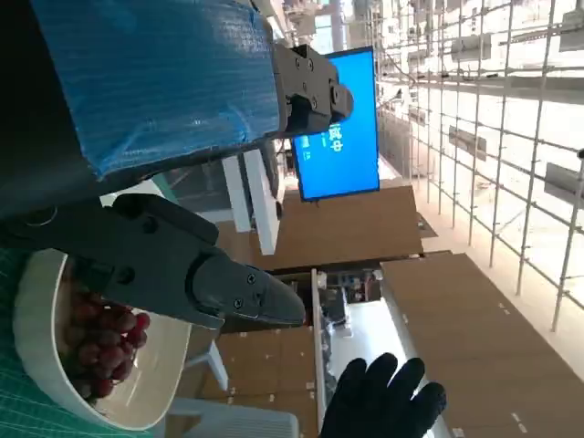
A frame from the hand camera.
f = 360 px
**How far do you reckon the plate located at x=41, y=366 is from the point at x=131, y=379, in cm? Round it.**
15

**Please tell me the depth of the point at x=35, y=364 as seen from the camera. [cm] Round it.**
25

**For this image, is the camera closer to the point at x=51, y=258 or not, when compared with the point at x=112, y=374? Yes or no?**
Yes.

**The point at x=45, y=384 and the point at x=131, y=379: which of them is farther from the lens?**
point at x=131, y=379

